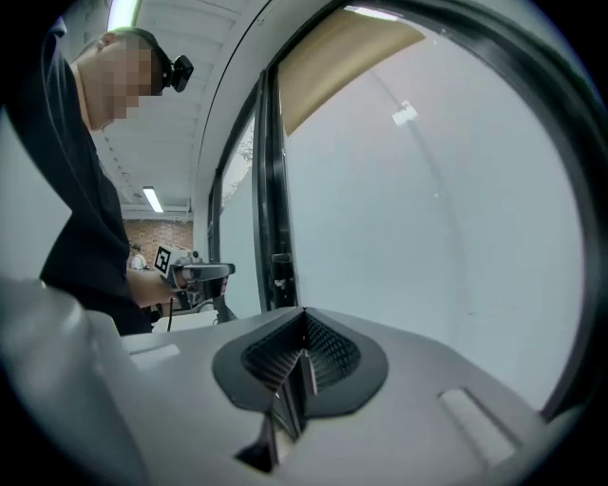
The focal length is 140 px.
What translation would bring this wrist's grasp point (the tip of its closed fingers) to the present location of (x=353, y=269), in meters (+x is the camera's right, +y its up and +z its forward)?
(0.120, -0.013, 0.214)

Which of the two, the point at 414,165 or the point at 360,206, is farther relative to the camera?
the point at 360,206

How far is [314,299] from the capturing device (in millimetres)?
409

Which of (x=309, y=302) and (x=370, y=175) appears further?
(x=309, y=302)

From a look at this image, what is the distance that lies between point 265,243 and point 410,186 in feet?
1.552

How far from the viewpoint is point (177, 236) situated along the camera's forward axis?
2865 millimetres

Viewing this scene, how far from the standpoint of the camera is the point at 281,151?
0.530 metres

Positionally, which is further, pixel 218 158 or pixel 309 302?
pixel 218 158

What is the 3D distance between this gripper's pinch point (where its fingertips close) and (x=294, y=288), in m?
0.371

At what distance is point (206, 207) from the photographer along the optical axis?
2505 millimetres

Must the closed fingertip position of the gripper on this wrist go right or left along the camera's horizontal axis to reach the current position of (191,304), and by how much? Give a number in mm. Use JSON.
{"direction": "left", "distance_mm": 241}

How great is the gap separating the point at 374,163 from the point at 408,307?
304 millimetres

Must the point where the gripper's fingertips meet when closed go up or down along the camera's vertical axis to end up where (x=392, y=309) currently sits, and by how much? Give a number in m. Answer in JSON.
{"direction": "down", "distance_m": 0.088}

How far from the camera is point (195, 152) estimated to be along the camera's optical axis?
1558mm

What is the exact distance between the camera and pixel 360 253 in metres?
0.308

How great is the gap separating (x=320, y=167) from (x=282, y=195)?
0.185 m

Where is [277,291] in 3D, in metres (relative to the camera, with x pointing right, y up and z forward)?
(-0.096, -0.180, 0.485)

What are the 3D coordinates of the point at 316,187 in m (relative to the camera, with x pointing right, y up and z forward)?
(0.034, 0.156, 0.405)

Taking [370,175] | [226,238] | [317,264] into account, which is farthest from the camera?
[226,238]

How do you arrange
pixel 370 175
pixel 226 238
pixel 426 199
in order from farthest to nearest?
pixel 226 238 → pixel 370 175 → pixel 426 199

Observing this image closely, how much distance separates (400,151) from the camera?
232mm

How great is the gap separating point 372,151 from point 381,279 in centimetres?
28.2

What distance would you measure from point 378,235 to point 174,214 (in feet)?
14.422

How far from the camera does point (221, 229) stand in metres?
1.659

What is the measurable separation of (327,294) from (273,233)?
28.9 cm

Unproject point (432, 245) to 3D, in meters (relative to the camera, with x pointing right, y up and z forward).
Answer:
(0.221, -0.008, 0.201)

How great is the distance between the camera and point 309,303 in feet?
1.396
